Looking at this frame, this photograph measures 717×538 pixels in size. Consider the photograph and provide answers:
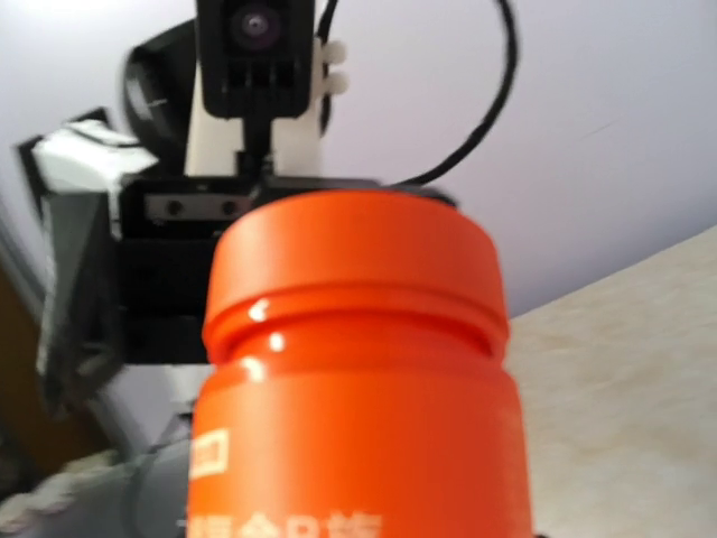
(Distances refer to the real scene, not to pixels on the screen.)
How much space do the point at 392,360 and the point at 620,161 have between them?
0.766 metres

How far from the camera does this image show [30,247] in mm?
741

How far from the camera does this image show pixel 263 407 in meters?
0.067

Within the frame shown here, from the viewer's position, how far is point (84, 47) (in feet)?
2.171

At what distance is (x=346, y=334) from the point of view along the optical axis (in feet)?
0.228

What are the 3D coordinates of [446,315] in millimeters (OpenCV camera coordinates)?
(12, 6, 73)

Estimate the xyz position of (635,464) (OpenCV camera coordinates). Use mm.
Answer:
(233, 161, 429)

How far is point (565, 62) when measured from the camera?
683mm

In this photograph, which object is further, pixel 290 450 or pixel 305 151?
pixel 305 151

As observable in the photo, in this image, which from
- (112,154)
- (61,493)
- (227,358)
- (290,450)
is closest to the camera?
(290,450)

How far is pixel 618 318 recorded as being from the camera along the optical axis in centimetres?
62.4

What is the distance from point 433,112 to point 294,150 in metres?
0.526

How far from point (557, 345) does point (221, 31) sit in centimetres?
57.4

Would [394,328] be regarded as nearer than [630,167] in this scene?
Yes

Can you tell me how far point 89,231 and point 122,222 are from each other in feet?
0.114

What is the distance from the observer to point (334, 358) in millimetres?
68

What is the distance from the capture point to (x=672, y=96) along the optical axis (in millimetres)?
702

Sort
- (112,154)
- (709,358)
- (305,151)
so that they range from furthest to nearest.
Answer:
(709,358) → (112,154) → (305,151)

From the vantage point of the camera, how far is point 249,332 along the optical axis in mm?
76

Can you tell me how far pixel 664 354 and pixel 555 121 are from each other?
1.092ft

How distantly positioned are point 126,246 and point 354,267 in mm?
150

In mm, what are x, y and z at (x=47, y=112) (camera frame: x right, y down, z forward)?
(-401, -206, 684)

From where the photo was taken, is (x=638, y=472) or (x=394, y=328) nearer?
(x=394, y=328)
